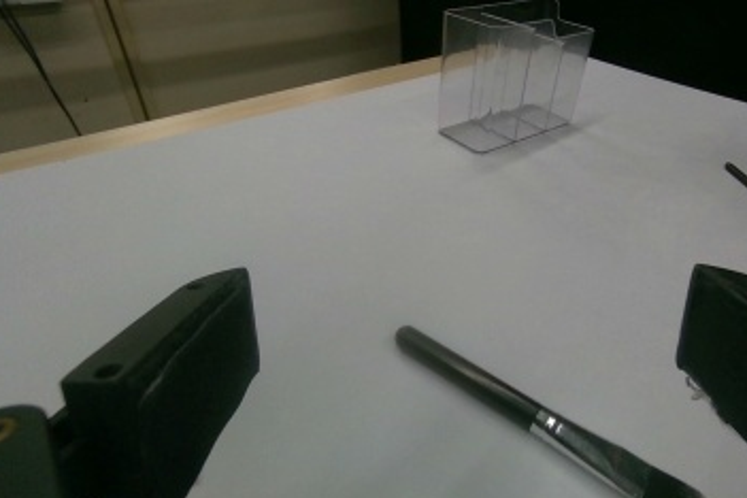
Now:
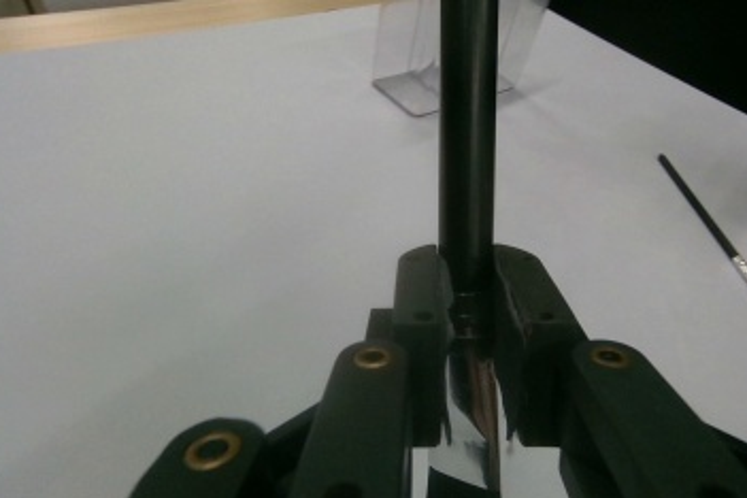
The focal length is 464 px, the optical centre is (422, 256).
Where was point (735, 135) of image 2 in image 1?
out of view
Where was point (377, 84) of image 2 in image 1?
[443, 132]
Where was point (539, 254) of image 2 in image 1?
[613, 256]
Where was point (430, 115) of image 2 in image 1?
[494, 151]
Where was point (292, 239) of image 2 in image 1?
[381, 257]
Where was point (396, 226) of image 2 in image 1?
[473, 241]
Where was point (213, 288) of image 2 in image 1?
[317, 297]
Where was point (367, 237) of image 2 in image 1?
[446, 251]
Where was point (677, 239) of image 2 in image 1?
out of view
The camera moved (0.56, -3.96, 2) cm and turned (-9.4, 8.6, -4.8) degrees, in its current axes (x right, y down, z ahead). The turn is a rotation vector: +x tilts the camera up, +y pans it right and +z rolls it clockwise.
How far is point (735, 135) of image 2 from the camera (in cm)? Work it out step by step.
In image 1: out of view, so can't triangulate
Estimated depth ≈ 45.0 cm
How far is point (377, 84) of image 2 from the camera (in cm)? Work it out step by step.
In image 1: (443, 132)
Lens distortion: small
Corrected for the turn = (443, 132) rotated by (9.4, -8.6, 4.8) degrees = (387, 45)
Disparity in y = 45 - 84 = -39 px
Pixels from centre = 45 - 256 = -211 px
Depth = (focal length · move down - pixels from centre · move ahead) / disparity = (464 · (-3.96) - (-211) · 2) / (-39) = (-1837.44 - (-422)) / (-39) = -1415.44 / (-39) = 36.3 cm
